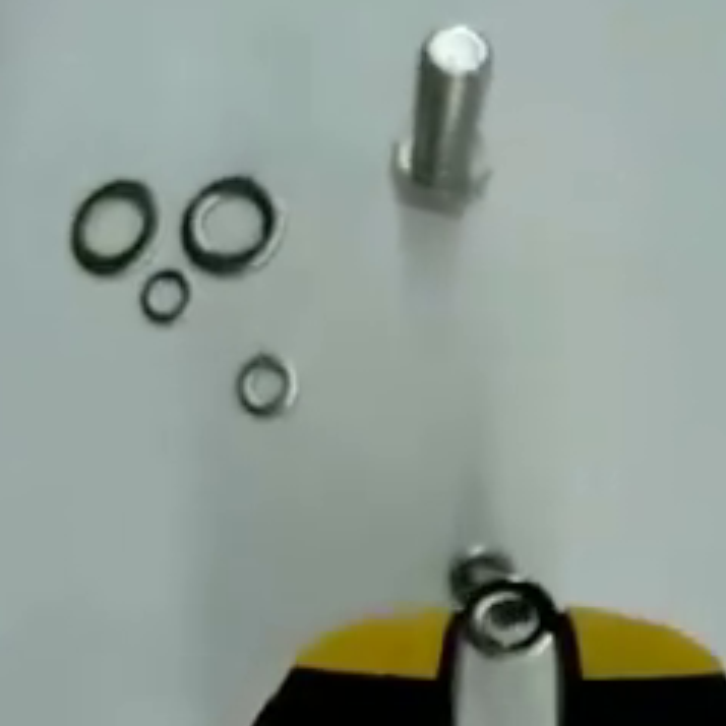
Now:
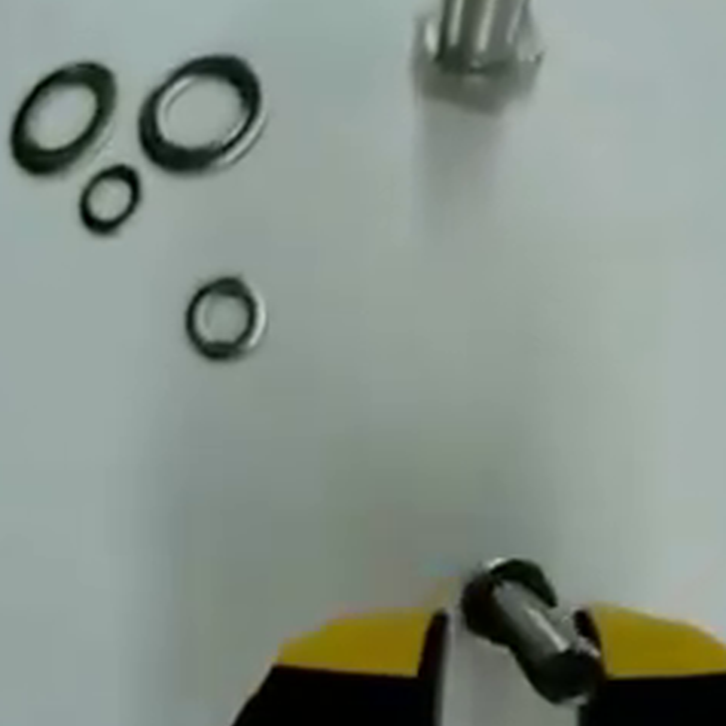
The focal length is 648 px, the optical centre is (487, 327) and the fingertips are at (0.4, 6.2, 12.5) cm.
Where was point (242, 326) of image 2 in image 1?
[278, 392]
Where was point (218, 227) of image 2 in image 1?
[255, 317]
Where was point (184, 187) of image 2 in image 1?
[224, 285]
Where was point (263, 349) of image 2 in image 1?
[296, 409]
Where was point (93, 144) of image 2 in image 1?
[145, 251]
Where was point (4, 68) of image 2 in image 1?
[49, 181]
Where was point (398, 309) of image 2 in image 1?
[393, 374]
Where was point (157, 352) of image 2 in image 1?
[209, 416]
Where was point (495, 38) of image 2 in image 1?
[454, 164]
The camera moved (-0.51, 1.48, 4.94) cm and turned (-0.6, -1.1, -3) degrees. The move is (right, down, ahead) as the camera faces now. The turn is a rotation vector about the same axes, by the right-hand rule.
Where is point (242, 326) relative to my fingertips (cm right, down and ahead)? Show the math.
Same point in image 1: (278, 392)
Lens distortion: too large to triangulate
Depth ≈ 13.5 cm
Right of the camera ≈ -5.4 cm
Down from the camera ≈ 0.0 cm
Offset = (right, down, depth) - fingertips = (-5.4, 0.0, 13.5) - (0.4, 6.2, 12.5) = (-5.8, -6.2, 1.0) cm
Is that point where the fingertips would close? no
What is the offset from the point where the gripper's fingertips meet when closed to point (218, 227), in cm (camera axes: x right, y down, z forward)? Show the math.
Same point in image 1: (255, 317)
Lens distortion: too large to triangulate
Depth ≈ 13.9 cm
Right of the camera ≈ -6.2 cm
Down from the camera ≈ -2.3 cm
Offset = (right, down, depth) - fingertips = (-6.2, -2.3, 13.9) - (0.4, 6.2, 12.5) = (-6.6, -8.5, 1.4) cm
Is that point where the fingertips would close? no
